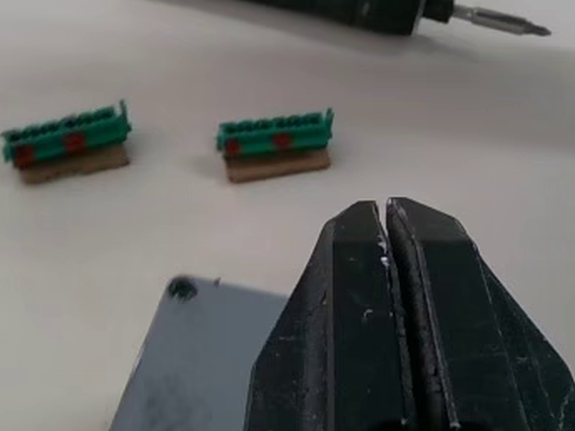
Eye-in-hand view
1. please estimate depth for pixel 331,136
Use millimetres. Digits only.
263
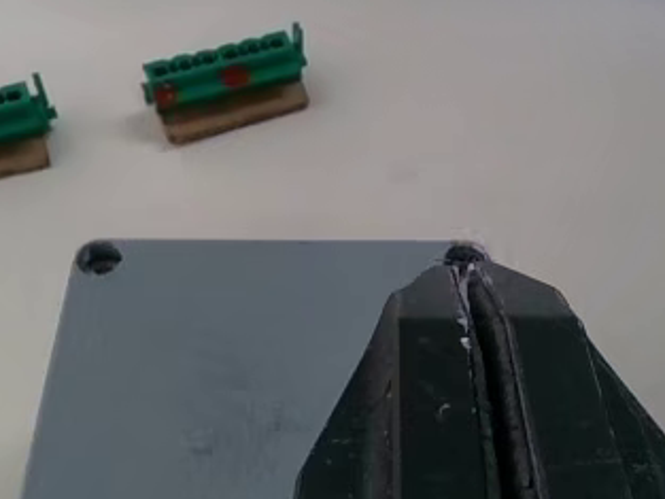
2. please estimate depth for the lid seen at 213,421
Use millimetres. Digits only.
130
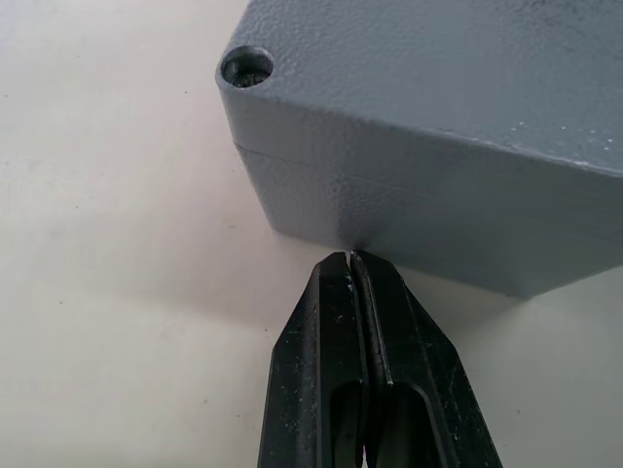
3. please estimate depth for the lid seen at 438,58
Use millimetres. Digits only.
57
